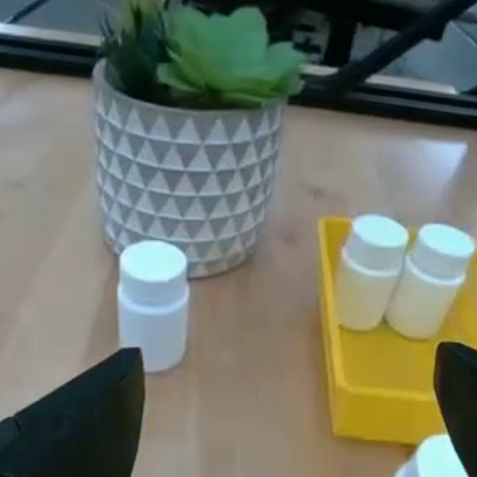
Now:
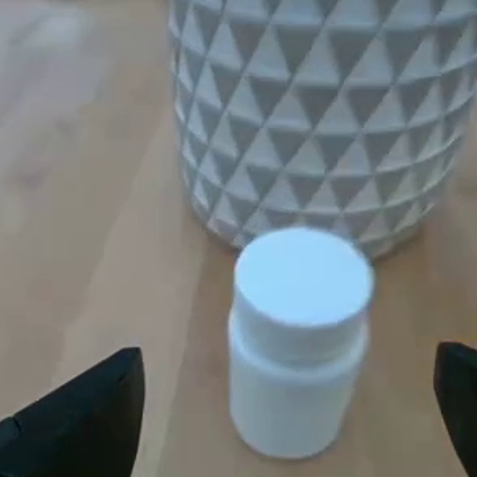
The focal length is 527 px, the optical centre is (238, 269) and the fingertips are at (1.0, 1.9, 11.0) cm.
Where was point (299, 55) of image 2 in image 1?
[162, 155]
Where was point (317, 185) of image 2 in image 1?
[176, 225]
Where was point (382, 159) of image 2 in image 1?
[211, 211]
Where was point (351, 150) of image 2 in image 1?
[193, 205]
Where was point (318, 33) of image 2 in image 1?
[171, 145]
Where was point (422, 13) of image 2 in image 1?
[223, 139]
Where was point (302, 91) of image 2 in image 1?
[165, 172]
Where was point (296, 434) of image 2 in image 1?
[155, 352]
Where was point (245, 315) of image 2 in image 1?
[124, 280]
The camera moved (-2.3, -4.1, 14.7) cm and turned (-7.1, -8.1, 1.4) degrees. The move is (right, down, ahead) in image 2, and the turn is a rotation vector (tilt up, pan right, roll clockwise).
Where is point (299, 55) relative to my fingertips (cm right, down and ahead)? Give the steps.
Match in image 1: (162, 155)
Lens distortion: small
With the camera's turn undone = (162, 155) rotated by (7.1, 8.1, -1.4) degrees = (232, 87)
Shift in x = 232 − 299 = -67 px
Pixels from centre = 232 − 238 = -6 px
Depth = (focal length × move right − pixels from centre × move ahead) / shift = (527 × (-2.3) − (-6) × 14.7) / (-67) = (-1212.1 − (-88.2)) / (-67) = -1123.9 / (-67) = 16.8 cm
Right of the camera = (x − centre x) × depth / focal length = (299 − 238) × 16.8 / 527 = 1.9 cm
Down from the camera = (y − centre y) × depth / focal length = (55 − 269) × 16.8 / 527 = -6.8 cm
From the fingertips = (right, down, depth) − fingertips = (1.9, -6.8, 16.8) − (1.0, 1.9, 11.0) = (0.9, -8.7, 5.8) cm
If I closed now, would that point be between the fingertips? no
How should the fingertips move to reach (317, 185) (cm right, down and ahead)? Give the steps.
Match in image 1: (176, 225)
Lens distortion: small
With the camera's turn undone = (176, 225) rotated by (7.1, 8.1, -1.4) degrees = (249, 159)
Shift in x = 249 − 317 = -68 px
Pixels from centre = 249 − 238 = 11 px
Depth = (focal length × move right − pixels from centre × move ahead) / shift = (527 × (-2.3) − 11 × 14.7) / (-68) = (-1212.1 − 161.7) / (-68) = -1373.8 / (-68) = 20.2 cm
Right of the camera = (x − centre x) × depth / focal length = (317 − 238) × 20.2 / 527 = 3.0 cm
Down from the camera = (y − centre y) × depth / focal length = (185 − 269) × 20.2 / 527 = -3.2 cm
From the fingertips = (right, down, depth) − fingertips = (3.0, -3.2, 20.2) − (1.0, 1.9, 11.0) = (2.0, -5.1, 9.2) cm
If I closed now, would that point be between the fingertips? no
